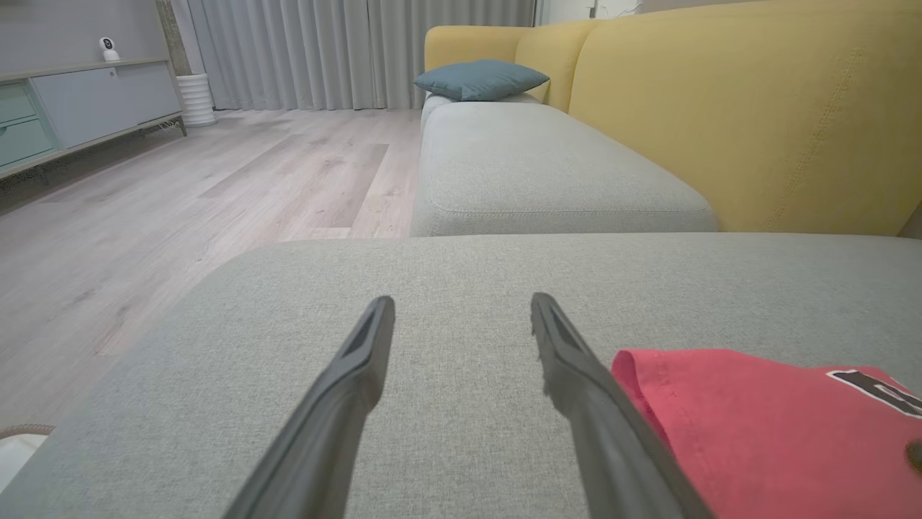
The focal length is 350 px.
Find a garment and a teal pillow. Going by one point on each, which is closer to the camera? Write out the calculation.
Garment: pixel (786, 435), depth ≈ 16.2 cm
Teal pillow: pixel (488, 80), depth ≈ 152.9 cm
Comparison: 16.2 < 152.9
Answer: garment
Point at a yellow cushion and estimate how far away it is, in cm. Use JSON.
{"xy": [760, 92], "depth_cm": 58.5}
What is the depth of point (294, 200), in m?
1.479
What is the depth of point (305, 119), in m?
2.971
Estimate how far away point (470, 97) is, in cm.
148.7
